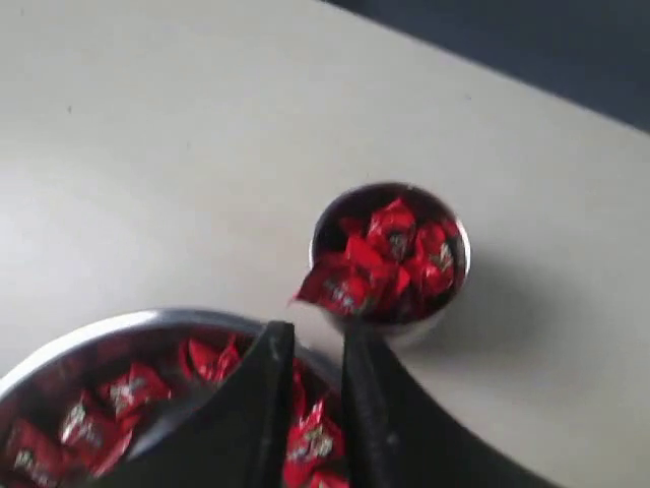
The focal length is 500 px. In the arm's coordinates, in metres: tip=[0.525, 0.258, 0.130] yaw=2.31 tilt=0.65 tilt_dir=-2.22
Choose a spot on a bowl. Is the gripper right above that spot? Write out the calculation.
Bowl: pixel (362, 200)
Spot straight below the gripper: (353, 361)
Offset right in the picture ≈ 0.008 m
Offset up in the picture ≈ 0.066 m
Picture right, in the arm's axes = (cos(yaw), sin(yaw)) = (cos(2.31), sin(2.31)) = (-0.674, 0.739)
Picture up, in the arm's axes = (-sin(yaw), cos(yaw)) = (-0.739, -0.674)
Move = offset right * picture right + offset up * picture up = 0.008 * (-0.674, 0.739) + 0.066 * (-0.739, -0.674) = (-0.054, -0.039) m
New position = tip + move = (0.525, 0.258) + (-0.054, -0.039) = (0.471, 0.219) m
Length of the move = sqrt((-0.054)^2 + (-0.039)^2) = 0.067 m
Lined up (within 0.02 m)? 0.067 >= 0.02, so no
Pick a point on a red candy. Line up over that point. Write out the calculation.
Red candy: pixel (98, 439)
Spot straight below the gripper: (353, 361)
Offset right in the picture ≈ -0.124 m
Offset up in the picture ≈ -0.038 m
Picture right, in the arm's axes = (cos(yaw), sin(yaw)) = (cos(2.31), sin(2.31)) = (-0.674, 0.739)
Picture up, in the arm's axes = (-sin(yaw), cos(yaw)) = (-0.739, -0.674)
Move = offset right * picture right + offset up * picture up = -0.124 * (-0.674, 0.739) + (-0.038) * (-0.739, -0.674) = (0.112, -0.066) m
New position = tip + move = (0.525, 0.258) + (0.112, -0.066) = (0.637, 0.192) m
Length of the move = sqrt(0.112^2 + (-0.066)^2) = 0.130 m
Lined up to begin with (within 0.02 m)? 0.130 >= 0.02, so no
